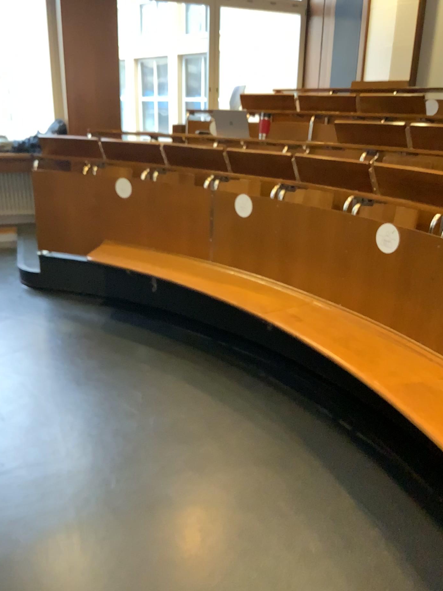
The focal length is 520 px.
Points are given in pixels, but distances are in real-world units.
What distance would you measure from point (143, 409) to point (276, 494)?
2.87 ft

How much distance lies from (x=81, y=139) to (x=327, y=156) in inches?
82.9

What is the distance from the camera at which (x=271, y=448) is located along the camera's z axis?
7.91 feet

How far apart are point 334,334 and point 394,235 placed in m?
0.54

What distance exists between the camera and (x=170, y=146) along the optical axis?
11.9ft

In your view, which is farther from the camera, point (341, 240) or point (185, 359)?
point (185, 359)

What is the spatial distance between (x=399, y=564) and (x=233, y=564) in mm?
583

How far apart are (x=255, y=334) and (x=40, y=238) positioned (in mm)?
2079

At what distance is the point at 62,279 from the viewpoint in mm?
4330

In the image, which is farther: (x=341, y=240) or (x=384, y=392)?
(x=341, y=240)

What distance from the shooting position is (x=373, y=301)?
258 centimetres

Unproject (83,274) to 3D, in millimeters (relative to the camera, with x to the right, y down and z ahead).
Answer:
(-1121, -170, 4224)

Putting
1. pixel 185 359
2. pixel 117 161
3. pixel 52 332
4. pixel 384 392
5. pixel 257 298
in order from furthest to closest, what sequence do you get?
pixel 117 161 → pixel 52 332 → pixel 185 359 → pixel 257 298 → pixel 384 392

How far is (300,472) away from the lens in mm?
2261

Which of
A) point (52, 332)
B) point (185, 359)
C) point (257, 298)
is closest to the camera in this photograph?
point (257, 298)

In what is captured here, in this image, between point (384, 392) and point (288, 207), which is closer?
point (384, 392)

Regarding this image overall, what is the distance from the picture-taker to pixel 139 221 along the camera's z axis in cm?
383

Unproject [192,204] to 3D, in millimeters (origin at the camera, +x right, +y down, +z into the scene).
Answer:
(-198, -616, 3516)

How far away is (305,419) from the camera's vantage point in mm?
2645

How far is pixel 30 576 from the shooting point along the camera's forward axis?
5.67 ft

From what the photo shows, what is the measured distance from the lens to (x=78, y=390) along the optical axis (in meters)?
2.85

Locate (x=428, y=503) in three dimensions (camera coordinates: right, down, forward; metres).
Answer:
(0.84, 0.84, 2.11)

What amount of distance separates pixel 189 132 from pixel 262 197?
4.96 feet
